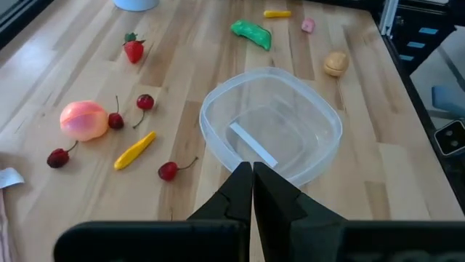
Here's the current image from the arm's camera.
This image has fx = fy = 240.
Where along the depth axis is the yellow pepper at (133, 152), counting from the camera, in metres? 0.31
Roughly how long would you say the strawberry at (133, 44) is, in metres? 0.05
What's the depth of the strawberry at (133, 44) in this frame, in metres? 0.39
